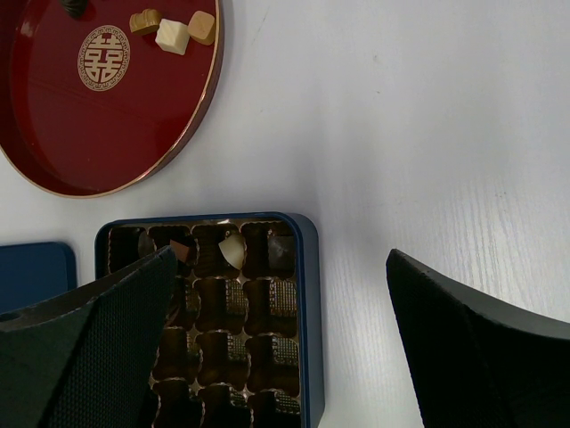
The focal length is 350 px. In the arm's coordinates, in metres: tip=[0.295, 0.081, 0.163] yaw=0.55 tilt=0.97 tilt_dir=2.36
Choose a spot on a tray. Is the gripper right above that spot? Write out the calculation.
Tray: pixel (238, 365)
Spot straight below the gripper: (341, 245)
Gap right in the picture ≈ -0.088 m
Gap up in the picture ≈ -0.105 m
Picture right, in the arm's axes = (cos(yaw), sin(yaw)) = (cos(0.55), sin(0.55)) = (0.853, 0.523)
Picture up, in the arm's axes = (-sin(yaw), cos(yaw)) = (-0.523, 0.853)
Move = gap right × picture right + gap up × picture up = -0.088 × (0.853, 0.523) + (-0.105) × (-0.523, 0.853) = (-0.020, -0.136) m
New position = tip + move = (0.295, 0.081) + (-0.020, -0.136) = (0.275, -0.055) m
Distance to move = √((-0.020)² + (-0.136)²) = 0.137 m
Lined up (within 0.02 m)? 0.137 ≥ 0.02, so no
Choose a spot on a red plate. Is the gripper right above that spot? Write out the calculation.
Red plate: pixel (100, 106)
Spot straight below the gripper: (341, 245)
Gap right in the picture ≈ -0.254 m
Gap up in the picture ≈ 0.143 m
Picture right, in the arm's axes = (cos(yaw), sin(yaw)) = (cos(0.55), sin(0.55)) = (0.853, 0.523)
Picture up, in the arm's axes = (-sin(yaw), cos(yaw)) = (-0.523, 0.853)
Move = gap right × picture right + gap up × picture up = -0.254 × (0.853, 0.523) + 0.143 × (-0.523, 0.853) = (-0.291, -0.011) m
New position = tip + move = (0.295, 0.081) + (-0.291, -0.011) = (0.004, 0.070) m
Distance to move = √((-0.291)² + (-0.011)²) = 0.291 m
Lined up (within 0.02 m)? 0.291 ≥ 0.02, so no
